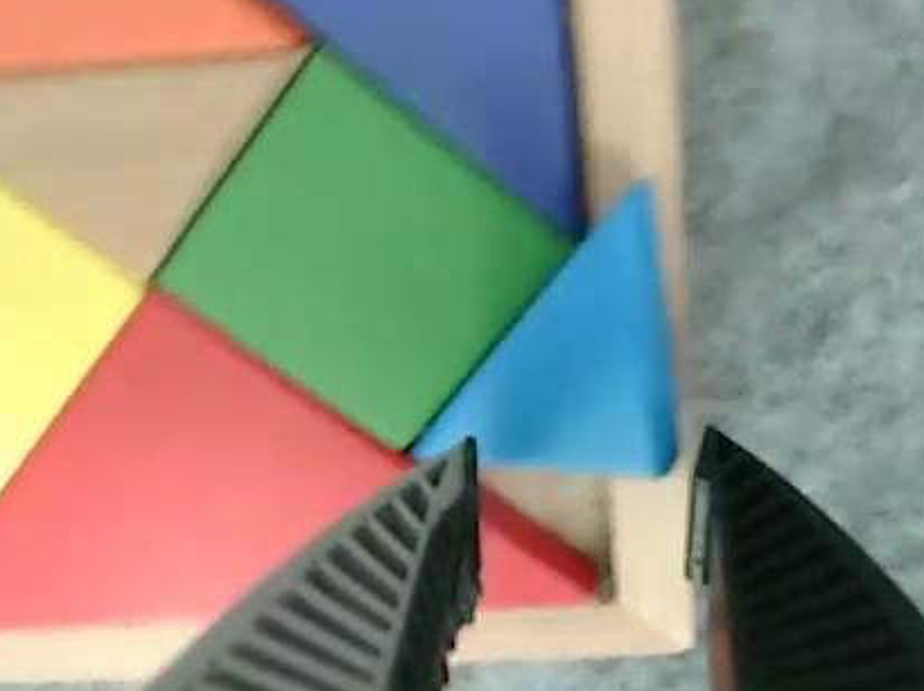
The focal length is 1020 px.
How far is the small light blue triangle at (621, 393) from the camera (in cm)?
12.9
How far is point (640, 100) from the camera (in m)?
0.118
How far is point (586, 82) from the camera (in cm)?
11.8
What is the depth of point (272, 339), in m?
0.130
